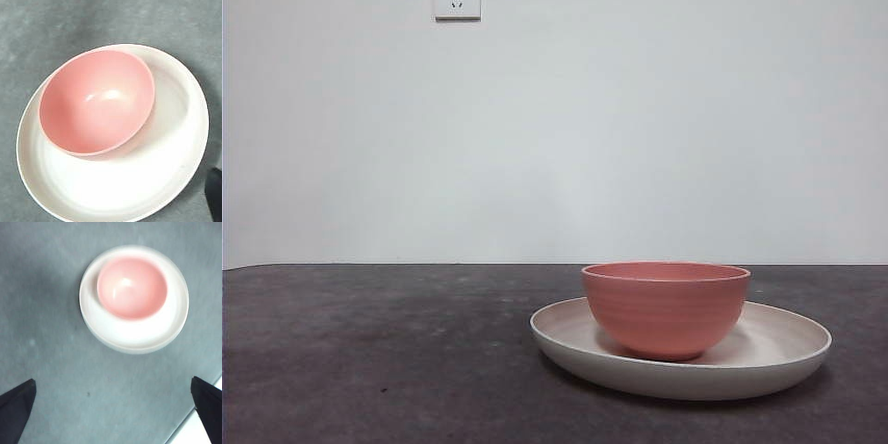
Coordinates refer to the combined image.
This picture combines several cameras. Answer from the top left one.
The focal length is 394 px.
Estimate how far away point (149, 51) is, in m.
0.430
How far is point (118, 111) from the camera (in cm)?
42.9
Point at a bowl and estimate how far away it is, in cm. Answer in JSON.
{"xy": [96, 101], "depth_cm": 44.7}
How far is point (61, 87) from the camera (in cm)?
43.1
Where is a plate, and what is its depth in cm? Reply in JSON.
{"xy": [140, 184], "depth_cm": 37.2}
